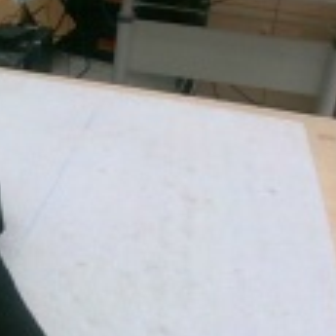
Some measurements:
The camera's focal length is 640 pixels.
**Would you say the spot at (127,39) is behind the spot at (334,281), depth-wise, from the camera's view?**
yes

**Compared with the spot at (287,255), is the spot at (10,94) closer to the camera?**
no

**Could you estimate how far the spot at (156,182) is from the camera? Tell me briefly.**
30.5 cm from the camera.

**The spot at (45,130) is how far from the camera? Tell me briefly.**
Approximately 34.6 cm.

